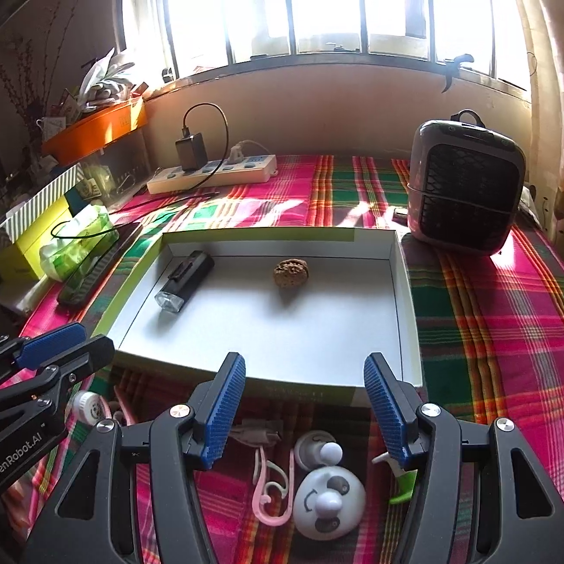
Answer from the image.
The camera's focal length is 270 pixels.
Prompt: In the real world, how wide is the walnut at (290, 273)? Tell me briefly.
Response: Looks like 0.029 m.

Prompt: Need depth of the small flashlight at (187, 277) from the camera. Tell me briefly.
Response: Roughly 0.229 m.

